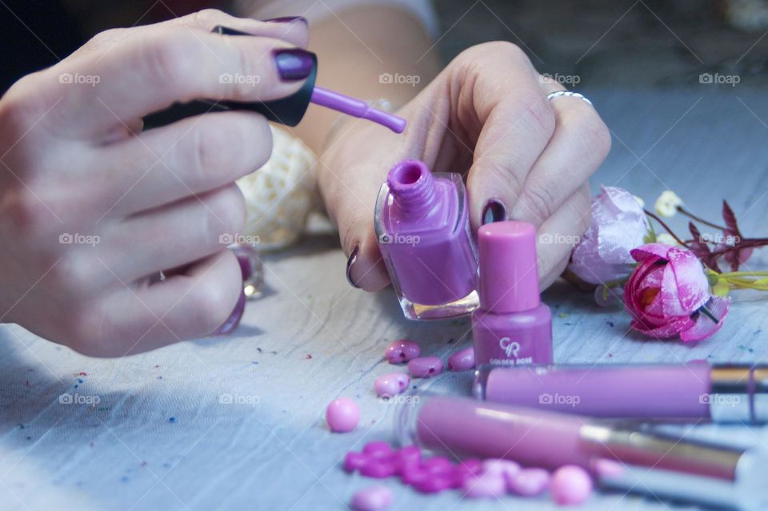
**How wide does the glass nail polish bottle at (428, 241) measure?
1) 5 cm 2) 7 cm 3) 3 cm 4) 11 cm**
3)

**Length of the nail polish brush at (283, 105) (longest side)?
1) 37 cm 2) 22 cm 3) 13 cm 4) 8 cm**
4)

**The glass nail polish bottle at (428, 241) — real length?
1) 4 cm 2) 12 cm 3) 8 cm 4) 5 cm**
4)

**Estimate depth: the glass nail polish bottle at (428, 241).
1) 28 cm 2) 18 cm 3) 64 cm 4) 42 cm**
4)

